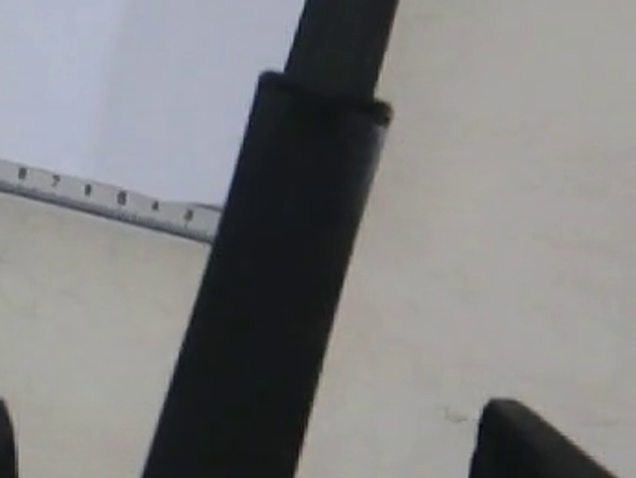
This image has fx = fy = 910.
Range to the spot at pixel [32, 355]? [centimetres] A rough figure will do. 30 cm
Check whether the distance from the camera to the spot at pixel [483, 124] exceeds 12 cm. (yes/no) Yes
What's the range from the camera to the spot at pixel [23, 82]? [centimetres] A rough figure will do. 26 cm
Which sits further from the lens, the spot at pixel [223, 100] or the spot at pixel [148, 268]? The spot at pixel [148, 268]
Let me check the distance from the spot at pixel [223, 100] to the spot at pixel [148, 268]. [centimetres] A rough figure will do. 7 cm
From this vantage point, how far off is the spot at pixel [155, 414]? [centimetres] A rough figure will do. 30 cm
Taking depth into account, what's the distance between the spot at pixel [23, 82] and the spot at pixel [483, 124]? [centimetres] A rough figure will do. 14 cm
